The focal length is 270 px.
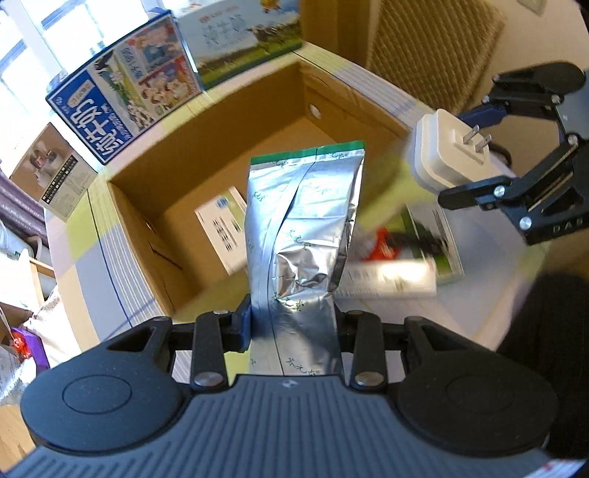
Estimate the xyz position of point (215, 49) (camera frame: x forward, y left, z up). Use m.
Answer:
(0.458, 0.155, 0.385)

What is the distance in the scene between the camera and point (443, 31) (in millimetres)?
545

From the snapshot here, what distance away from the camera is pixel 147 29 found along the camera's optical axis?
1.073 ft

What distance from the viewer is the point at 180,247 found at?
14.68 inches

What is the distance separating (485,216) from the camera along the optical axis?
0.35m

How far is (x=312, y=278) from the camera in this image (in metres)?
0.11

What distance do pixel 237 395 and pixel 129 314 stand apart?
1.228ft

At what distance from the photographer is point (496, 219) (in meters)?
0.34

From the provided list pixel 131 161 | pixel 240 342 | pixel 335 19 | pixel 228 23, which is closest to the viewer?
pixel 240 342

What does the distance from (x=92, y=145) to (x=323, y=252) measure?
1.742 ft

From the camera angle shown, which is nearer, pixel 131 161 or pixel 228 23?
pixel 131 161

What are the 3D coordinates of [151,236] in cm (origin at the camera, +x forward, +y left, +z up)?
(33.3, 18.5, -0.1)

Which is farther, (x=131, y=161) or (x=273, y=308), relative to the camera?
(x=131, y=161)

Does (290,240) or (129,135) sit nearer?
(290,240)

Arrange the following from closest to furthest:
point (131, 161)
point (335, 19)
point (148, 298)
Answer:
point (131, 161) < point (148, 298) < point (335, 19)

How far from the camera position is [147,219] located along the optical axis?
0.38 m

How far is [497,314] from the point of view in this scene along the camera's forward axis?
0.29m

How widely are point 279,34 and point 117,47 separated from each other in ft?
1.18

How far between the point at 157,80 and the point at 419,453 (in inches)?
23.35

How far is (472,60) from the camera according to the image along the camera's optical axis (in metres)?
0.55

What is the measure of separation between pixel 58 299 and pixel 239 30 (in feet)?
2.09

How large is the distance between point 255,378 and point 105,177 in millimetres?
561

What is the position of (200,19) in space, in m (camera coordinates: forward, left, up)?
(0.381, 0.172, 0.412)
